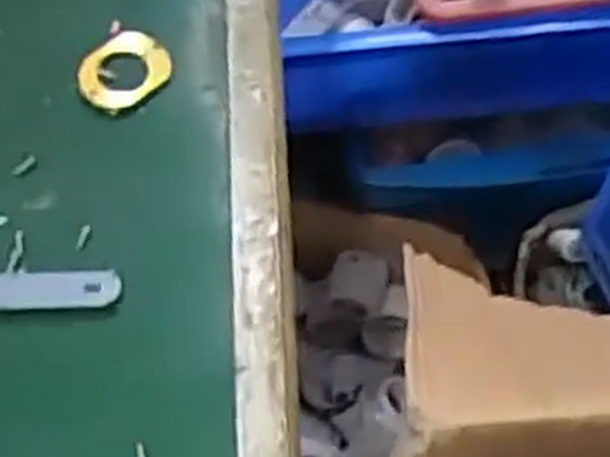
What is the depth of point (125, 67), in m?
0.481
